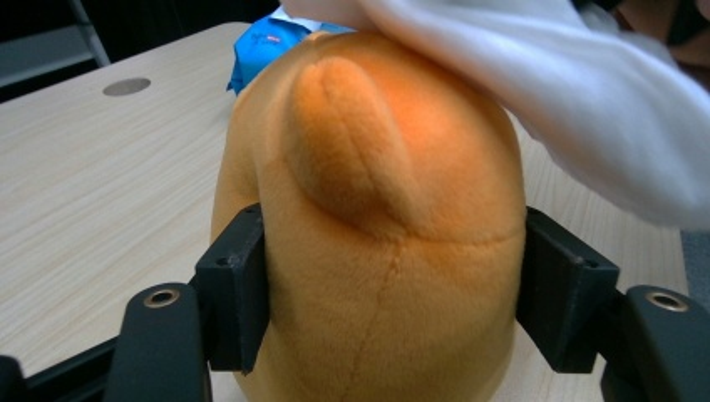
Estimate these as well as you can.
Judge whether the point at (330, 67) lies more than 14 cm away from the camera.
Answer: no
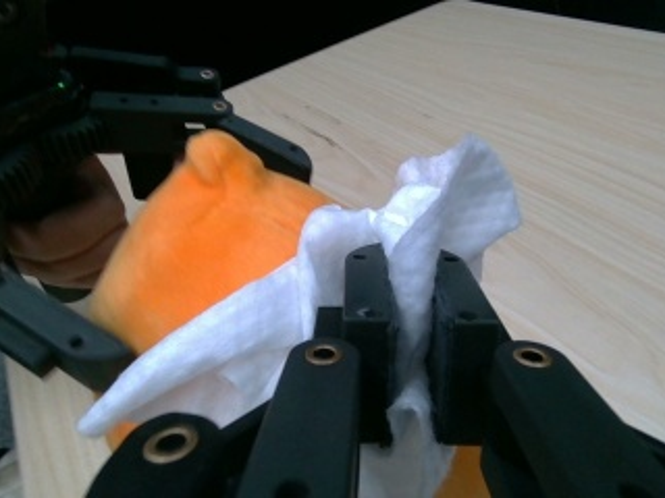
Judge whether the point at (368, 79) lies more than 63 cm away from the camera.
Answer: no
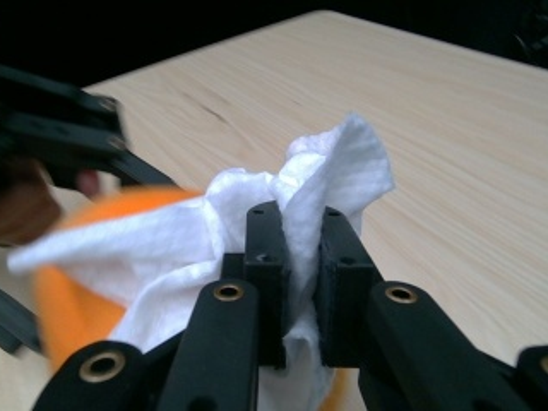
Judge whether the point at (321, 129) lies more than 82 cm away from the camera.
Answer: no
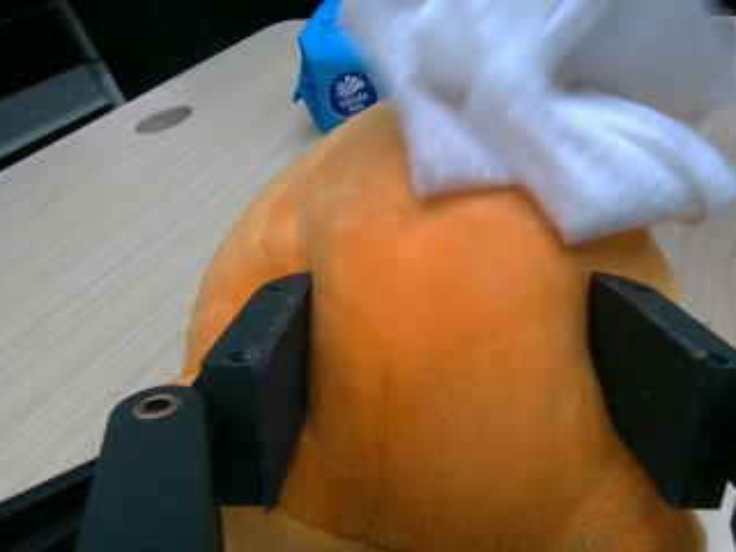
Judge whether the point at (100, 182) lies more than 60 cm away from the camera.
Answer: no
